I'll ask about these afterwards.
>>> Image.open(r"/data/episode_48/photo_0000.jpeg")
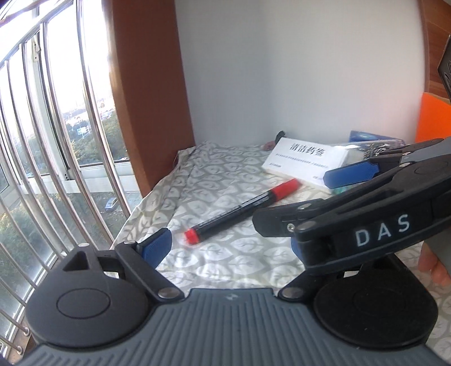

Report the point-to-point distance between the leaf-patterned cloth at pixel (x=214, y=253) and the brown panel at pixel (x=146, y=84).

25.5 cm.

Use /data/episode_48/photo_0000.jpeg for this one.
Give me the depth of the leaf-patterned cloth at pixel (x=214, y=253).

20.9 cm.

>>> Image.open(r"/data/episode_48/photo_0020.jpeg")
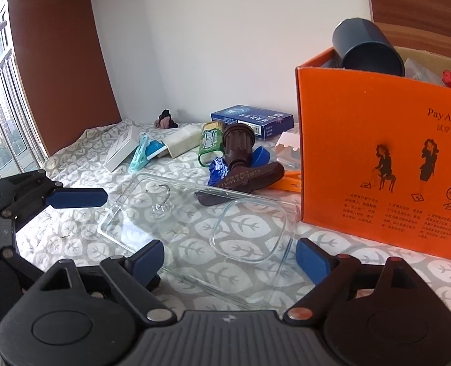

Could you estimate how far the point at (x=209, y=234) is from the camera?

14.9 cm.

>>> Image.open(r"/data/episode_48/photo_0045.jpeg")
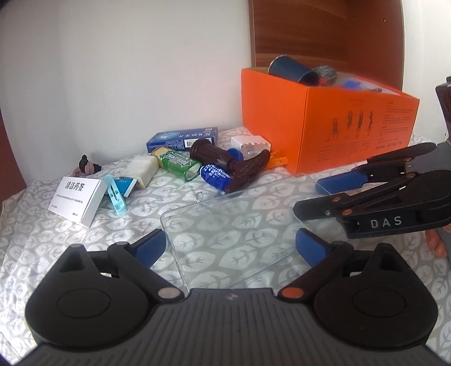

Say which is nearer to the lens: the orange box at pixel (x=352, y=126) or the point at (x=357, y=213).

The point at (x=357, y=213).

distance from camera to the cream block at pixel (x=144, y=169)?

22.3 cm.

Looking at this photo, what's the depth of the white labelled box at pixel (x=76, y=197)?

17.3 cm.

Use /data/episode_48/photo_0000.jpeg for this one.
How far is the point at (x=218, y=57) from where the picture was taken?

36.1 cm.

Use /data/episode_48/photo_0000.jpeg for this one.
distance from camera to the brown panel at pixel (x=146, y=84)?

27.4 cm.

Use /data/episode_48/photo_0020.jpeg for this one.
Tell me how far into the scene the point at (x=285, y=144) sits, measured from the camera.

19.7 cm.

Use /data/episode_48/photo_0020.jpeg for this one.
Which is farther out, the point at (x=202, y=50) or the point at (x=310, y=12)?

The point at (x=202, y=50).

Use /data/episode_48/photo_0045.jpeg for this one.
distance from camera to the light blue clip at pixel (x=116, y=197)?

18.3 cm.

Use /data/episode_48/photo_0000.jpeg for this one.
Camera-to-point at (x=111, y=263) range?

8.3 cm.

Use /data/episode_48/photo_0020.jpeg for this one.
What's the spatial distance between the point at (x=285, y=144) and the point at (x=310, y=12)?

18.1 cm.

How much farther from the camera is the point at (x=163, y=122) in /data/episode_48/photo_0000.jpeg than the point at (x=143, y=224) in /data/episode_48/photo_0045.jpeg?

16.6 cm.

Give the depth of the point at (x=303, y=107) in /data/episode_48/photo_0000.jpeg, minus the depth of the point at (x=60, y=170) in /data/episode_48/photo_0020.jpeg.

6.0 cm.

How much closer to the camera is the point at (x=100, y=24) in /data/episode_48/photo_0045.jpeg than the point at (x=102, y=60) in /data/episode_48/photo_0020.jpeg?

18.0 cm.

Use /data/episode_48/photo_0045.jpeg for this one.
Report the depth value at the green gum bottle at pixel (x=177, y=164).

22.8 cm.

